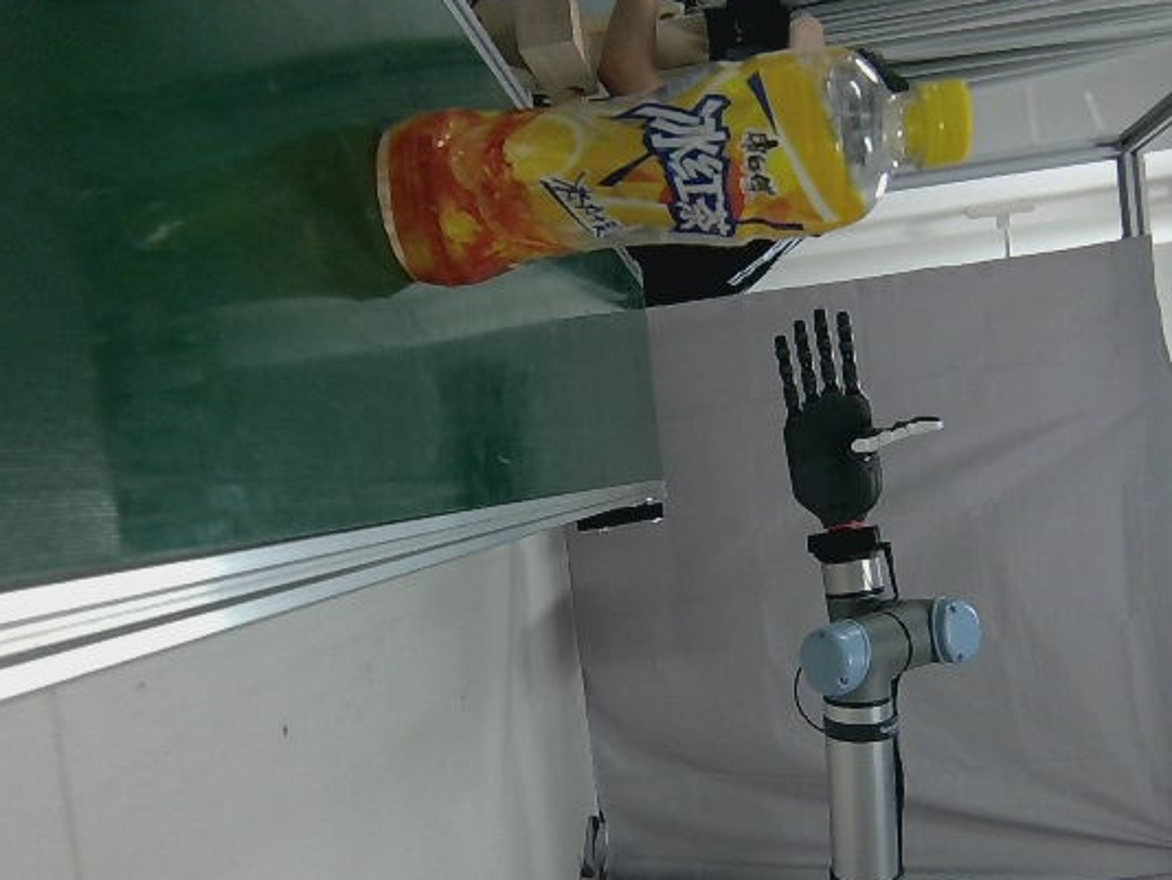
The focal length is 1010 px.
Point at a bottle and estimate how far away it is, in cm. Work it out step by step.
Location: (780, 145)
Edge pixels: (665, 90), (687, 240)
Apparent size = sqrt((687 - 665)**2 + (240 - 90)**2) = 152 px
True size ~ 5.1 cm
Distance = focal length * true size / apparent size = 1010 * 5.1 / 152 = 33.9 cm
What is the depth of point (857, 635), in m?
1.10
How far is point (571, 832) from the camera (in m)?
1.45
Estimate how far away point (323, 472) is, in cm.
30.1
